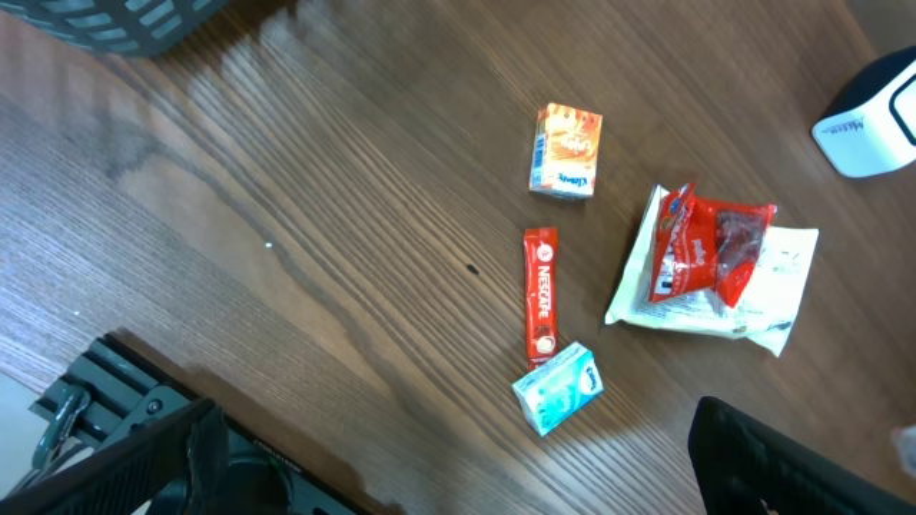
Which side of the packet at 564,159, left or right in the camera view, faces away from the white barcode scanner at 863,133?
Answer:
Left
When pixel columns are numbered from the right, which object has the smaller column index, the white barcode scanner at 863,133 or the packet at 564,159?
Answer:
The white barcode scanner
